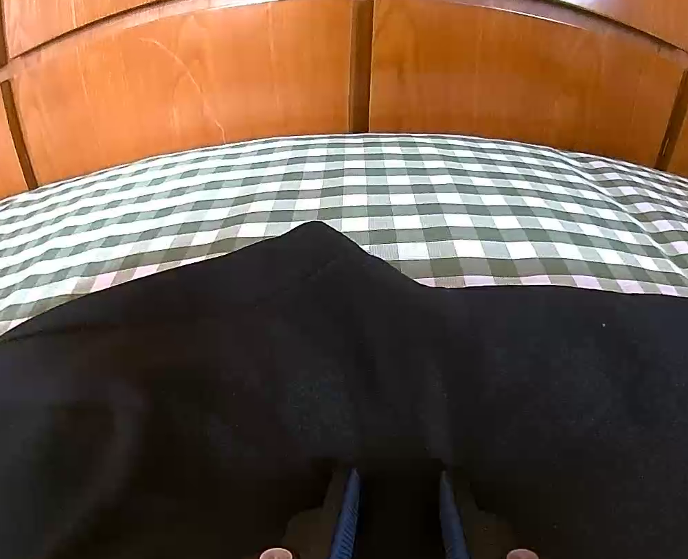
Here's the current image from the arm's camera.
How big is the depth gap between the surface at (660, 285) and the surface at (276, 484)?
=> 8.5 centimetres
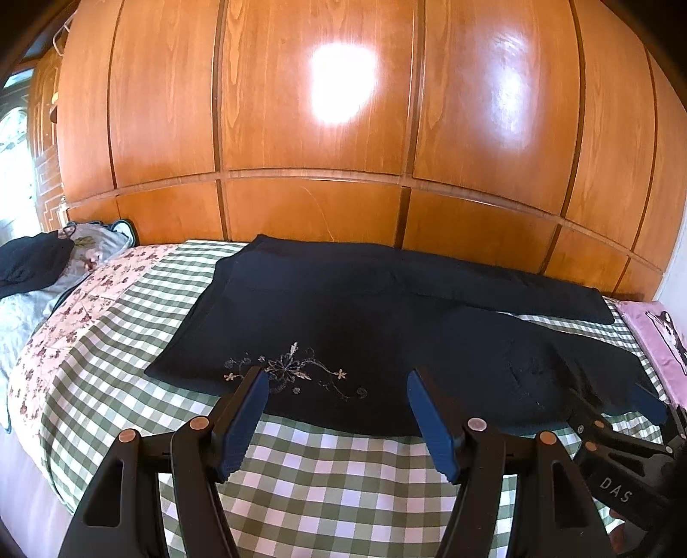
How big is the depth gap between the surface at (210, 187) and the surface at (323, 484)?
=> 33.4 centimetres
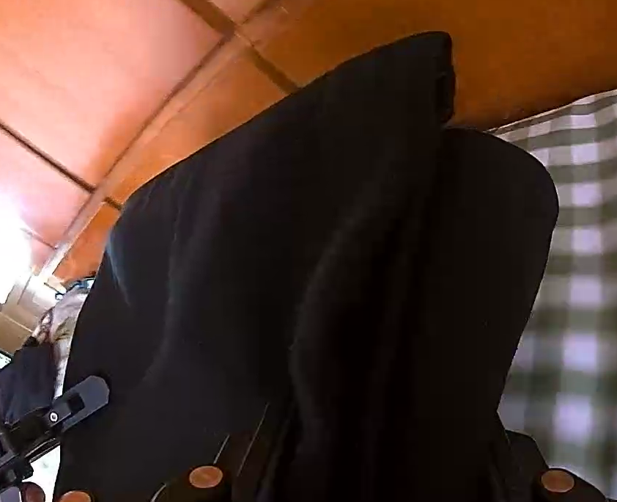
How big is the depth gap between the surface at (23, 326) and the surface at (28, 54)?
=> 289.5 centimetres
